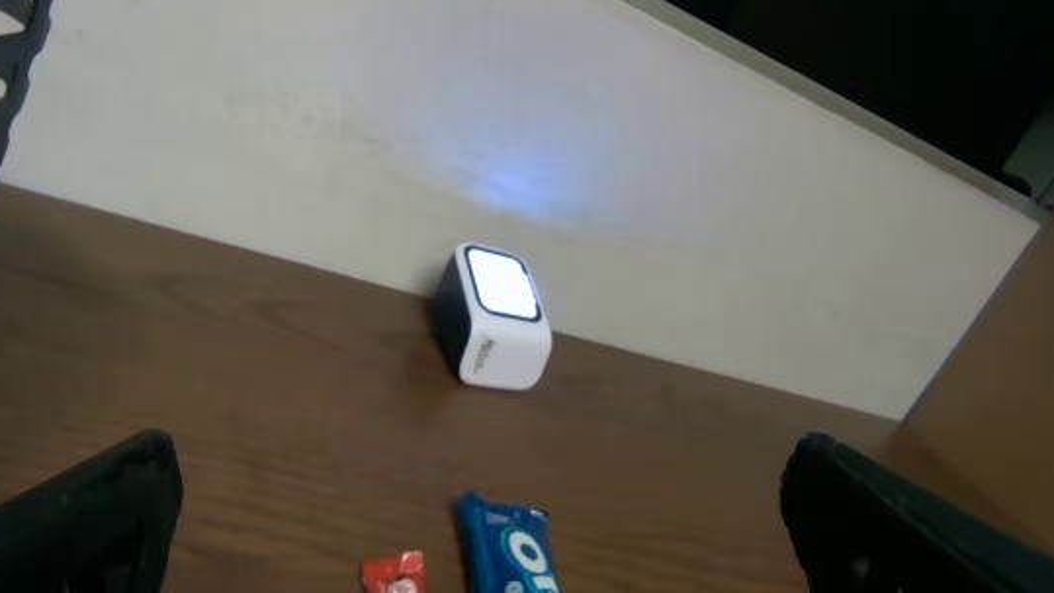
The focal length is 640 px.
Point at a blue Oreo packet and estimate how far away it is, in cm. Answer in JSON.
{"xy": [501, 527], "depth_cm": 37.9}
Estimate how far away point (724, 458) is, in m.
0.633
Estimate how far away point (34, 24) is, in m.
0.195
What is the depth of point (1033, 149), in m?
0.873
